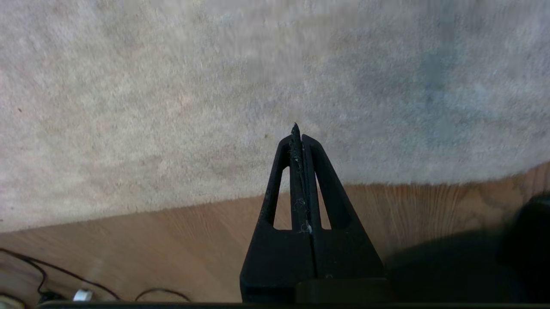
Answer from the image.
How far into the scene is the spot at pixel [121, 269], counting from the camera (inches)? 27.9 in
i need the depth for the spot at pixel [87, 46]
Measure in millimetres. 285 mm
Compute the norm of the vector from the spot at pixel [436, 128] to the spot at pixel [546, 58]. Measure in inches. 4.1 in
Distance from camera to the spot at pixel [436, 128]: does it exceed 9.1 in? Yes
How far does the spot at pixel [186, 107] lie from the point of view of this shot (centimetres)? 32.7 cm
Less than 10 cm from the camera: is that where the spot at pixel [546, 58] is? No
